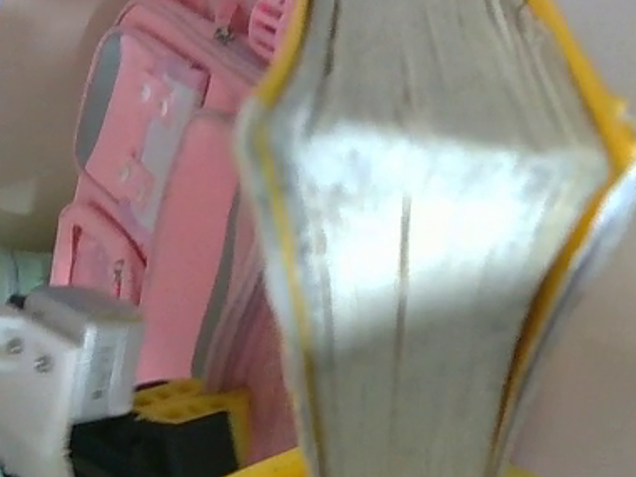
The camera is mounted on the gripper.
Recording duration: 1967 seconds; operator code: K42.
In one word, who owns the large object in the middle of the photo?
Unknown; the photo can't show that.
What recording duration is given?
The recording duration is 1967 seconds.
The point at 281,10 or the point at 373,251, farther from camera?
point at 281,10
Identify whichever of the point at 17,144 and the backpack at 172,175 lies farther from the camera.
point at 17,144
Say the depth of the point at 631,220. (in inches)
9.7
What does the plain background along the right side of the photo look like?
A plain, pale beige-grey surface
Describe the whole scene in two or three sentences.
A thick book with yellow-edged covers is seen close up, with its worn page edges facing the camera. Behind it on the left is a pink bag with grey trim and zipped pockets. White, black and yellow mechanical parts show at the lower left.
